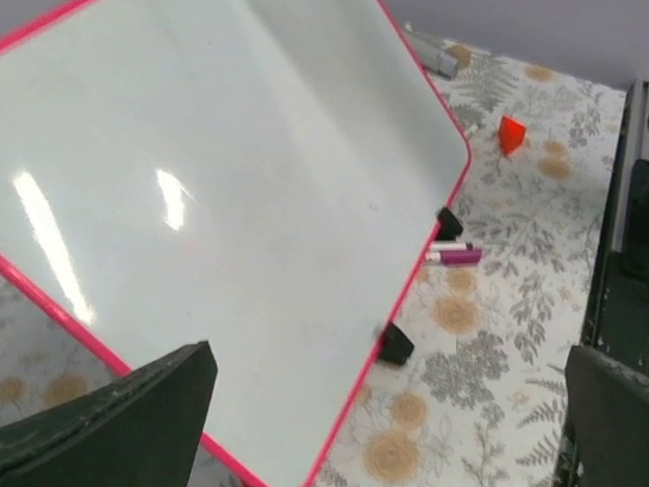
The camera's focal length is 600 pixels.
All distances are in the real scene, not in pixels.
1. I want to know how far the point at (x=582, y=25) is from the point at (x=202, y=102). Say it as you would aloud.
Sixty-four centimetres
2. Which is the far one, the point at (x=58, y=427) or the point at (x=582, y=25)?
The point at (x=582, y=25)
3. Can you tell how far the point at (x=635, y=388) is from the camera? Say it as you would aloud.
Ten centimetres
4. I'd like the distance from the camera to the point at (x=627, y=441). Say it as you would aloud.
Ten centimetres
